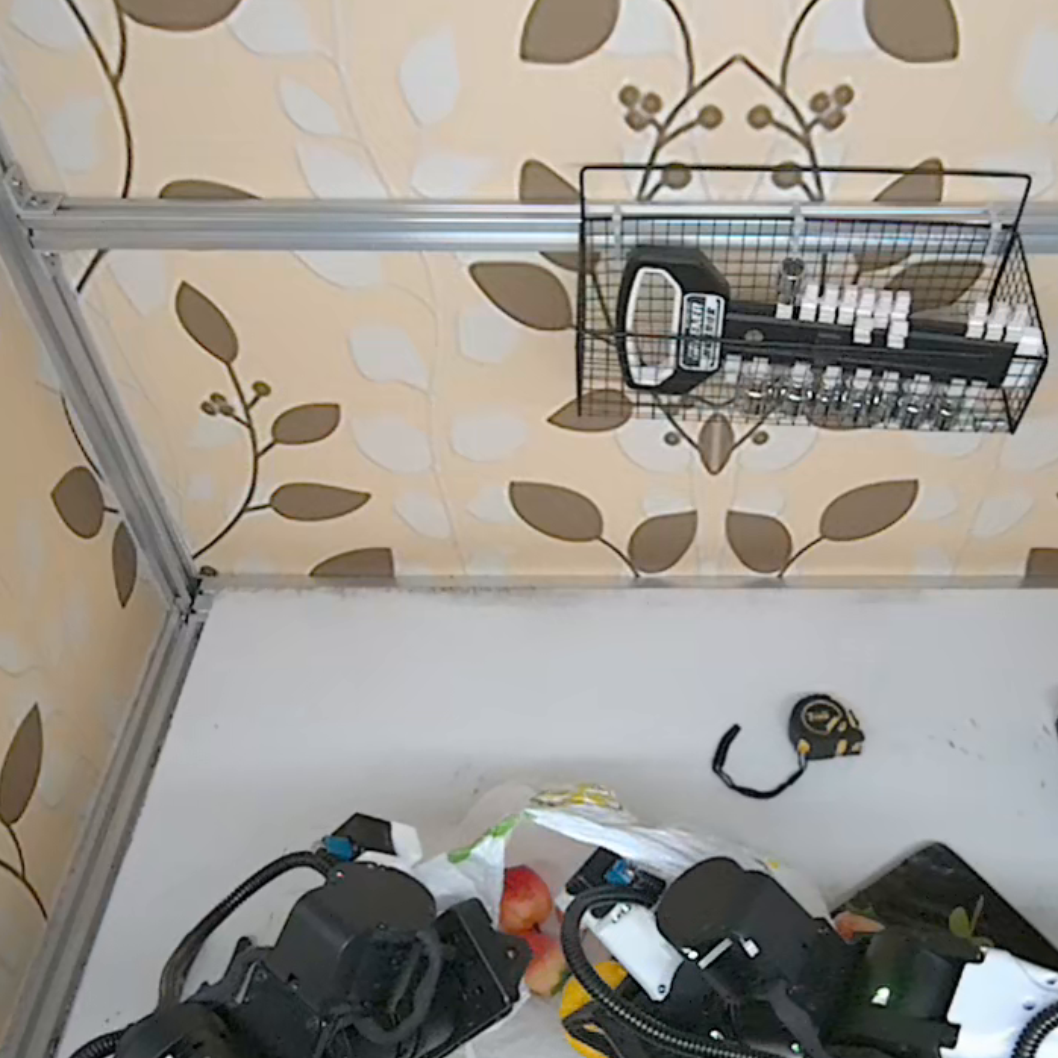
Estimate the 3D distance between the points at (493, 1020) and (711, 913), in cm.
14.1
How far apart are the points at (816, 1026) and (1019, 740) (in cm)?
59.6
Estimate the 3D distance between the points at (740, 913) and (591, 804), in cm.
16.7
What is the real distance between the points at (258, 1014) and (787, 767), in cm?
64.4
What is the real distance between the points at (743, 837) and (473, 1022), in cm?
44.6
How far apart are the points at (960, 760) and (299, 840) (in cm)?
66.9
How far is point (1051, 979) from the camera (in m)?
0.536
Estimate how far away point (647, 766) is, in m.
1.078
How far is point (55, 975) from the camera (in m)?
1.003
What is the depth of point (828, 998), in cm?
57.9
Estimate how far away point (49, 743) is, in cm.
102.1
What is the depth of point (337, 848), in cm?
65.8
